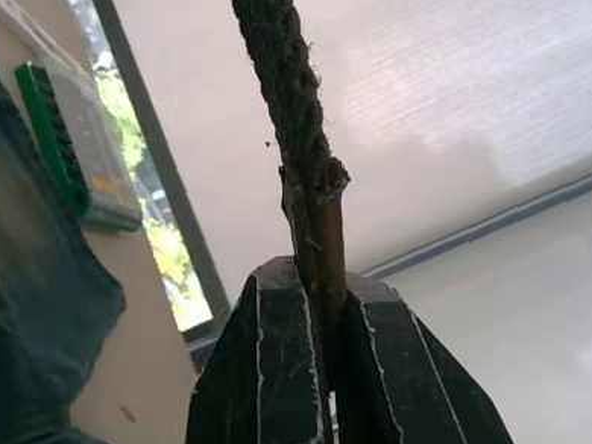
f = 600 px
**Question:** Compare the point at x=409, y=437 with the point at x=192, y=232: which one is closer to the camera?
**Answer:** the point at x=409, y=437

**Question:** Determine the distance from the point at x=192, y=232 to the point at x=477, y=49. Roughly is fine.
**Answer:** 45 cm

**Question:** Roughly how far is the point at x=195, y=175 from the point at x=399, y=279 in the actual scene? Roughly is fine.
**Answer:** 31 cm

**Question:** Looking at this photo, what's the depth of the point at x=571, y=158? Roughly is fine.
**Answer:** 79 cm

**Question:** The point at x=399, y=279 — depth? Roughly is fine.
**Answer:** 78 cm

